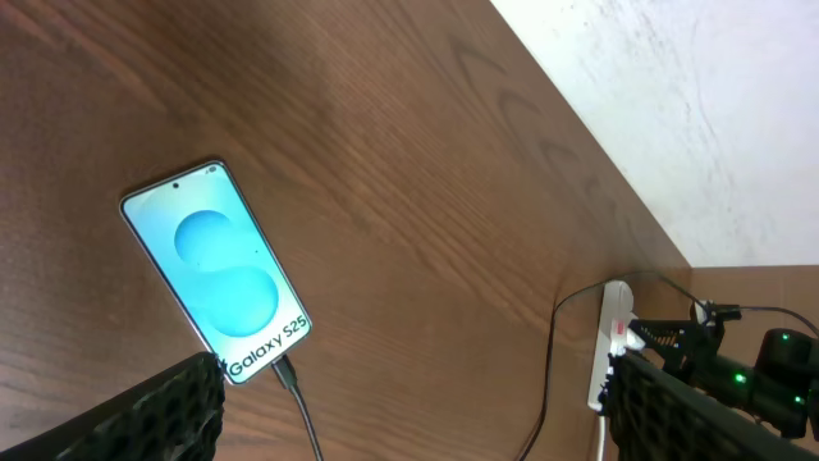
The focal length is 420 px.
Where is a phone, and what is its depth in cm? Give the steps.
Pixel: (188, 217)
Opposite edges: (167, 179), (279, 356)
Size in the image = sqrt((279 - 167)^2 + (356 - 179)^2) = 209 px
Physical size ≈ 14.2 cm
Distance from the camera = focal length * physical size / size in the image = 420 * 14.2 / 209 = 28.5 cm
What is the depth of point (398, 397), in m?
0.388
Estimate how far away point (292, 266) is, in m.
0.325
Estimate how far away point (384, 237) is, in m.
0.387
